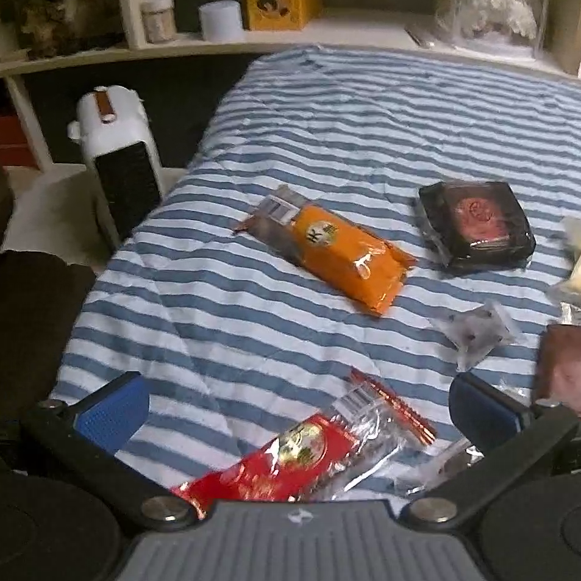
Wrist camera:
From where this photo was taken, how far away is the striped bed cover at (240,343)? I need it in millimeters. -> 276 millimeters
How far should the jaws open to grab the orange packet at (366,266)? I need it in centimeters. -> 4.4 centimeters
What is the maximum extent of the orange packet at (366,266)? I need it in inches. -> 4.7 inches
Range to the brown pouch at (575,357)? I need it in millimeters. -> 255 millimeters
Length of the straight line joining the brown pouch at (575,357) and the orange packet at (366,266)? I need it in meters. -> 0.156 meters
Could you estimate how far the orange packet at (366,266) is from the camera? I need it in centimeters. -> 29.9 centimeters
